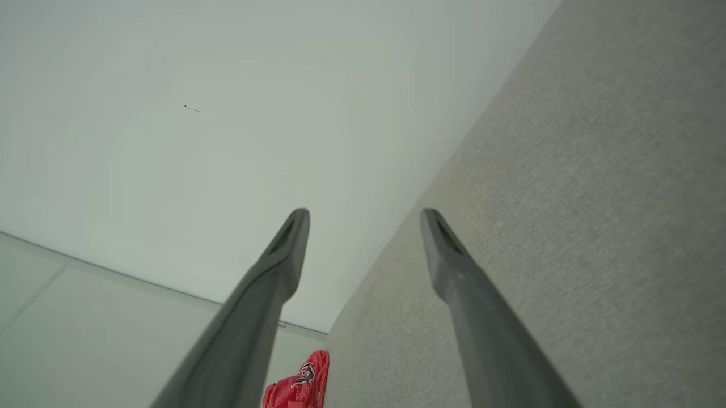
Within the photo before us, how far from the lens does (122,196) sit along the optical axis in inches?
32.09

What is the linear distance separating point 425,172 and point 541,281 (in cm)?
48.6

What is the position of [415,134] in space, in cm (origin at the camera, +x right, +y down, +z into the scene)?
(11.9, -14.6, 61.0)

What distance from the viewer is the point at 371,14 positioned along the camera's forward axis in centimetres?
49.6

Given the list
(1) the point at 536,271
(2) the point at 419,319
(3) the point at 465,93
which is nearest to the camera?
(1) the point at 536,271

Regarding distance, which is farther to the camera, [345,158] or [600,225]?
[345,158]

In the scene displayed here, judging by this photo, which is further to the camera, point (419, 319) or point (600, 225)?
point (419, 319)

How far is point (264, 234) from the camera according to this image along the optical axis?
84.2 centimetres

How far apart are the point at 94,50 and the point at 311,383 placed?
0.863 metres

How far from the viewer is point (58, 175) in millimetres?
793

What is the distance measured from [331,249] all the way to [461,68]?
23.06 inches

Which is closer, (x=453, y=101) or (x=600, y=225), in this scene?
(x=600, y=225)

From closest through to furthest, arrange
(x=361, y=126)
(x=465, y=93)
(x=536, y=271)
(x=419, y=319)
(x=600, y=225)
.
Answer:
(x=600, y=225), (x=536, y=271), (x=419, y=319), (x=465, y=93), (x=361, y=126)

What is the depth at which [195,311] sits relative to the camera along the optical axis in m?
0.984

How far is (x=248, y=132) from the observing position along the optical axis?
0.656 metres

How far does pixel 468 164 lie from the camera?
1.192 feet

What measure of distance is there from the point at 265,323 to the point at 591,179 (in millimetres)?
222

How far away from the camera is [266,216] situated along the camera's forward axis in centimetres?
79.9

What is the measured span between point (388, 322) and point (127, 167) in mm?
825

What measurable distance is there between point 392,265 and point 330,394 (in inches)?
10.95

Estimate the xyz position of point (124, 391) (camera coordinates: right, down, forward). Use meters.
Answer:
(-0.665, 0.537, 0.730)

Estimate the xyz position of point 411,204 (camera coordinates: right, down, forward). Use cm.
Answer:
(12.9, 1.1, 71.8)

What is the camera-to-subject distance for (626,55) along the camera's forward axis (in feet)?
0.642
